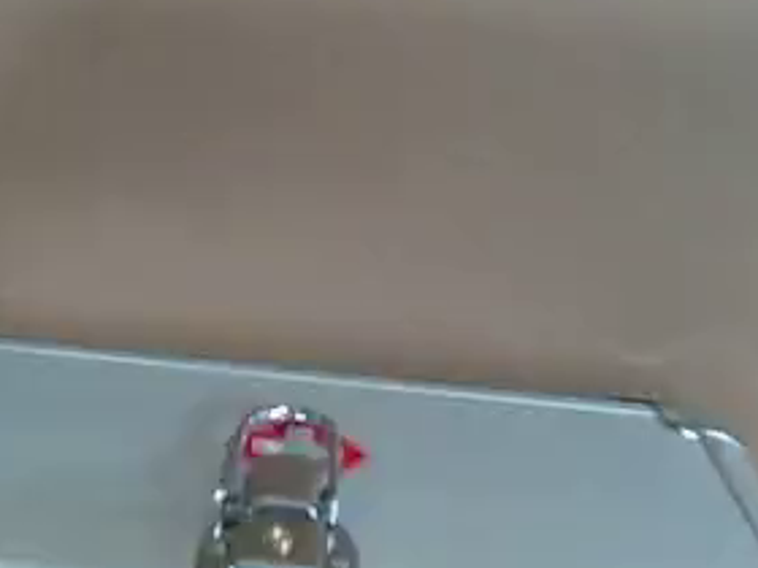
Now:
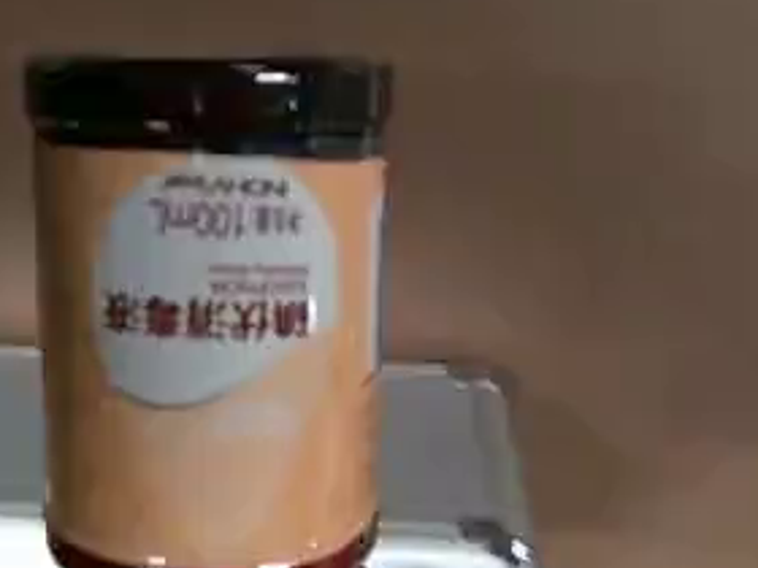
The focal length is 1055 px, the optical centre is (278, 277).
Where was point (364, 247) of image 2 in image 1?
moved
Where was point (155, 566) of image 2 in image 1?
moved
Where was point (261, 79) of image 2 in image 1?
moved
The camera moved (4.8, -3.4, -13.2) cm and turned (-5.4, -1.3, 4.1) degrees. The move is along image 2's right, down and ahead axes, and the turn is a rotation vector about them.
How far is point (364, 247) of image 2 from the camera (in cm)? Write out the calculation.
Same point in image 1: it moved, so can't triangulate
Depth ≈ 11.8 cm
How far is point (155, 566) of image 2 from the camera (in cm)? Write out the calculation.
Same point in image 1: it moved, so can't triangulate
Depth ≈ 11.8 cm
